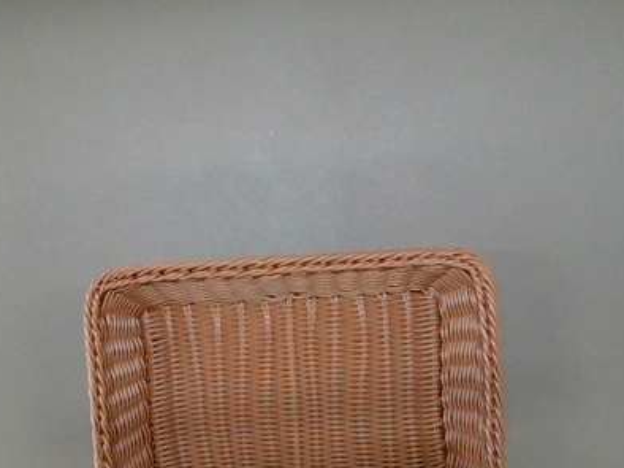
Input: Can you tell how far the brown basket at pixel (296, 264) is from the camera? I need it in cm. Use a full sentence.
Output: Looking through the camera, the brown basket at pixel (296, 264) is about 51.6 cm away.
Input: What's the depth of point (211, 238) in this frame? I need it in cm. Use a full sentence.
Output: Point (211, 238) lies at roughly 57.5 cm from the camera.
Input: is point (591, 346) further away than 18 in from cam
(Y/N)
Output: Y.
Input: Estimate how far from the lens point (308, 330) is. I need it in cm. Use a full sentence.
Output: From the viewpoint of this photo, point (308, 330) is 56.8 cm away.
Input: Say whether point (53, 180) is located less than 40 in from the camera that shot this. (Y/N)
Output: Y.
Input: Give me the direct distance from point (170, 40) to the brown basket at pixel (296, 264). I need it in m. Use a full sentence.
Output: The segment joining point (170, 40) and the brown basket at pixel (296, 264) has a length of 0.247 m.
